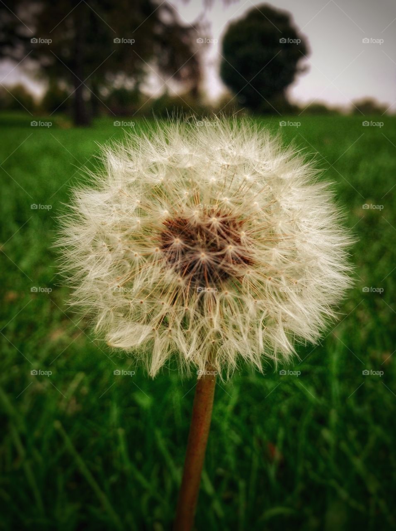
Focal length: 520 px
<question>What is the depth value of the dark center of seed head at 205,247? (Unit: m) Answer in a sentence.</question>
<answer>The estimated depth of the dark center of seed head at 205,247 from the camera is 0.079 metres.</answer>
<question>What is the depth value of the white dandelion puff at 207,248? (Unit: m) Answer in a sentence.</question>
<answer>The estimated depth of the white dandelion puff at 207,248 from the camera is 0.079 metres.</answer>
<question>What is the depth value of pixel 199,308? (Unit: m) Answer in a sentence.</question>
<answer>The estimated depth of pixel 199,308 from the camera is 0.080 metres.</answer>
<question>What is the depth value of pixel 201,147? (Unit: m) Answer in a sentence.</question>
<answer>The estimated depth of pixel 201,147 from the camera is 0.085 metres.</answer>
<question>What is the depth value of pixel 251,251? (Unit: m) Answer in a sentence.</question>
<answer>The estimated depth of pixel 251,251 from the camera is 0.080 metres.</answer>
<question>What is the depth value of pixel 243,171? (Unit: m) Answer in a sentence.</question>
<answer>The estimated depth of pixel 243,171 from the camera is 0.086 metres.</answer>
